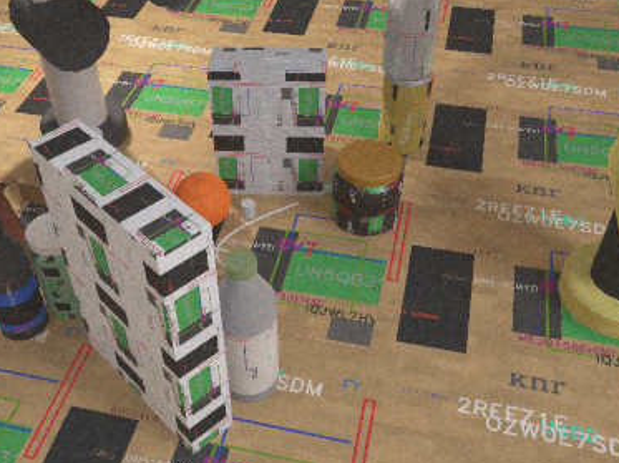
**Measure how far the bottle at (248, 329) and the jar at (367, 188) are from each other.
A. 4 inches
B. 11 inches
C. 7 inches**
B

**Range to the jar at (367, 188)?
A. 36 inches
B. 71 inches
C. 18 inches**
A

**What's the range from the camera to the can at (410, 32)?
A. 20 inches
B. 38 inches
C. 10 inches
D. 74 inches**
B

**please estimate depth for the bottle at (248, 329)
A. 59 inches
B. 28 inches**
B

**By how much does the camera's distance to point (440, 404) exceed its distance to point (82, 231)?
A. 3 inches
B. 5 inches**
B

